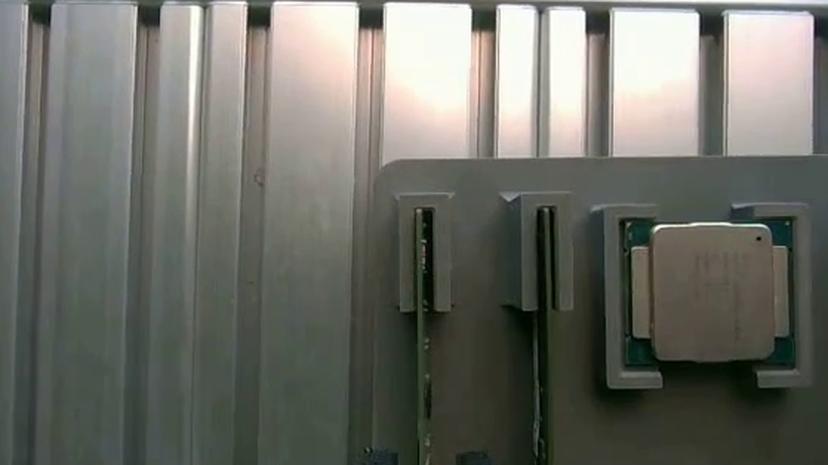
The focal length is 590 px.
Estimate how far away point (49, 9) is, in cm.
20.8
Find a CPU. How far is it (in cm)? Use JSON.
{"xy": [710, 292], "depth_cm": 17.9}
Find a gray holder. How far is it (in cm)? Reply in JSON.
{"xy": [482, 381], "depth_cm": 19.3}
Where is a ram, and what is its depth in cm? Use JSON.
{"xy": [425, 336], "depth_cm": 18.1}
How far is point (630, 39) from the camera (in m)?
0.204
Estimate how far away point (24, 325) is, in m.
0.205
